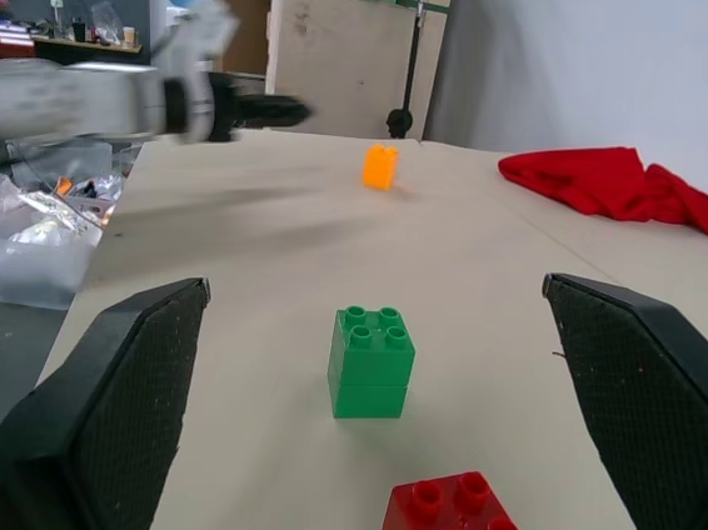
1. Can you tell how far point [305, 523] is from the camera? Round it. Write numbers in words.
eighteen centimetres
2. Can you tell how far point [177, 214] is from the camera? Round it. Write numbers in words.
forty-one centimetres
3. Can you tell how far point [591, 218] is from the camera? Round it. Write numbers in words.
fifty-seven centimetres
